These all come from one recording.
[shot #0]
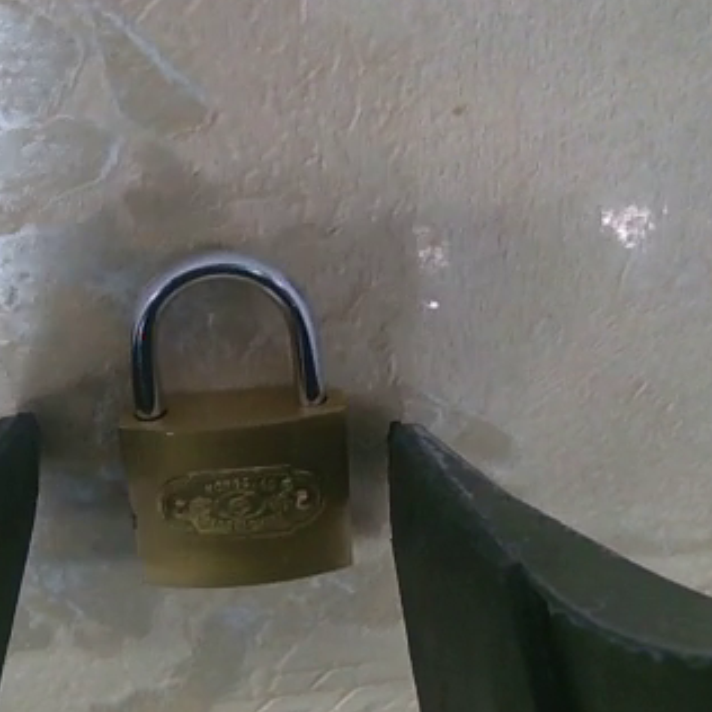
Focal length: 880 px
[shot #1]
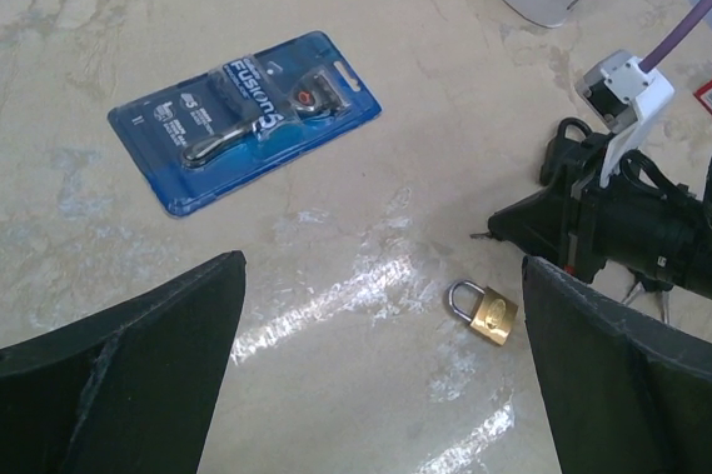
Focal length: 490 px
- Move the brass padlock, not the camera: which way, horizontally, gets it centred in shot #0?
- Right
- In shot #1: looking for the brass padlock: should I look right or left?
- Right
